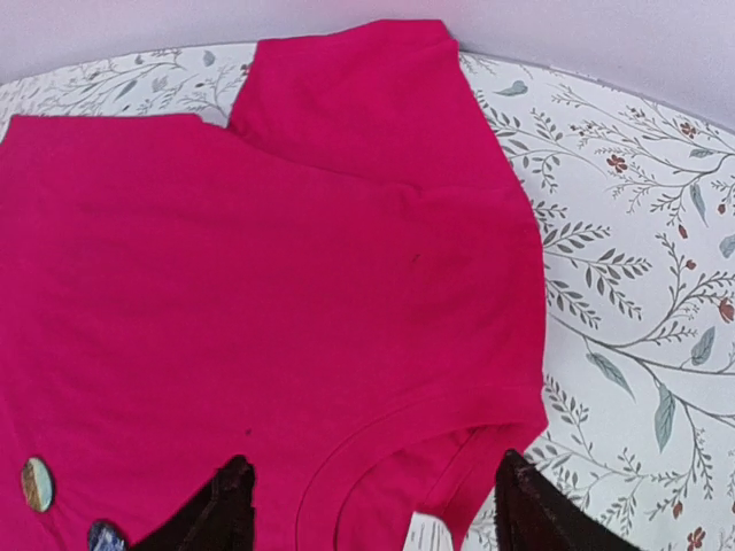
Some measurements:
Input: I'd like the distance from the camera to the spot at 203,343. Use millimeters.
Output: 220
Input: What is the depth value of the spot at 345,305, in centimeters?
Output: 21.6
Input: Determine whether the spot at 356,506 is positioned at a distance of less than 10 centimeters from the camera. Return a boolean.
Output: false
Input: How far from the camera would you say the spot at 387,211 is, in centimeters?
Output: 23.1
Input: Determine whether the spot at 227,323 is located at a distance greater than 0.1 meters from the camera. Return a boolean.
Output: true
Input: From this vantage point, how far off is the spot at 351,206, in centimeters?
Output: 23.5
